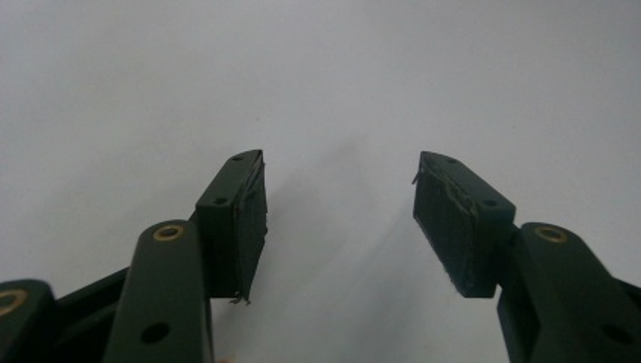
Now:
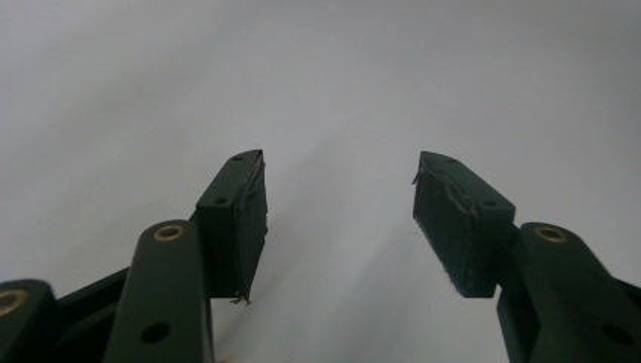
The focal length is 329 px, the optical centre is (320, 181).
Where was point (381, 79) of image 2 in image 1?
[396, 47]
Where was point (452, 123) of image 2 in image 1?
[475, 96]
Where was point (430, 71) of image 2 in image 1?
[450, 38]
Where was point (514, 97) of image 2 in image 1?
[546, 66]
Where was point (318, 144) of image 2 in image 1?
[325, 120]
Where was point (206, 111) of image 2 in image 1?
[200, 84]
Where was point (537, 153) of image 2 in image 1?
[570, 129]
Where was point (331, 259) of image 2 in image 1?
[340, 248]
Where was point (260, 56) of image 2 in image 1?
[261, 22]
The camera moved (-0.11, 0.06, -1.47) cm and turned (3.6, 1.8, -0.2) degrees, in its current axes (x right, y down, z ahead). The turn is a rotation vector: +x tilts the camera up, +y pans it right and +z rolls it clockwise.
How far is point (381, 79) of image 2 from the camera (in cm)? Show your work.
Match in image 1: (396, 47)
Lens distortion: small
With the camera's turn undone = (396, 47) rotated by (-3.6, -1.8, 0.2) degrees = (384, 72)
Shift in y = 72 - 79 = -7 px, too small to triangulate
Estimated depth: about 18.1 cm
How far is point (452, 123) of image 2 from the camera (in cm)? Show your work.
Match in image 1: (475, 96)
Lens distortion: small
With the camera's turn undone = (475, 96) rotated by (-3.6, -1.8, 0.2) degrees = (461, 119)
Shift in x = 461 - 452 = 9 px, too small to triangulate
Estimated depth: about 18.0 cm
